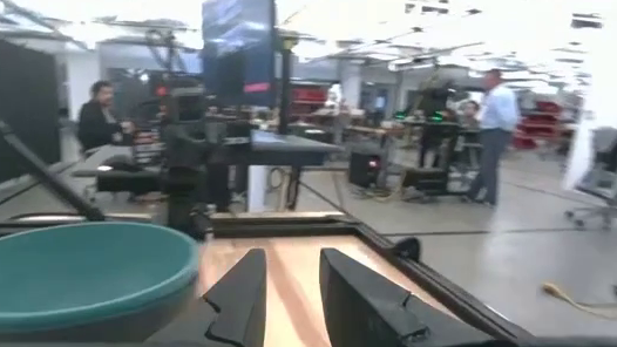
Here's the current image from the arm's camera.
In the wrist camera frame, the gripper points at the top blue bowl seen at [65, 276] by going down.
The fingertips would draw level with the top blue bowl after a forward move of fifteen centimetres.
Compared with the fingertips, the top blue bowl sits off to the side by fifteen centimetres left.
